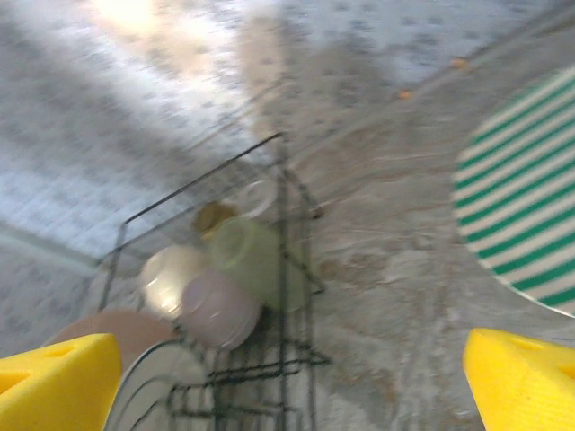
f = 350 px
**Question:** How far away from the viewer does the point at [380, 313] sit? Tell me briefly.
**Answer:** The camera sees the point at [380, 313] at a depth of 14.4 in.

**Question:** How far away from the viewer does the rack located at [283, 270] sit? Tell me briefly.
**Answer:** The camera sees the rack located at [283, 270] at a depth of 13.6 in.

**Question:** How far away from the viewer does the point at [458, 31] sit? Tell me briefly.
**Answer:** The camera sees the point at [458, 31] at a depth of 17.4 in.

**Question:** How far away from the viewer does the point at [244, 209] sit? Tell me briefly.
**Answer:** The camera sees the point at [244, 209] at a depth of 16.8 in.

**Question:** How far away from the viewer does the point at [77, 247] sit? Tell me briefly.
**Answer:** The camera sees the point at [77, 247] at a depth of 34.2 in.

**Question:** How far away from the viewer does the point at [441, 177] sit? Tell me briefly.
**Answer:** The camera sees the point at [441, 177] at a depth of 15.6 in.

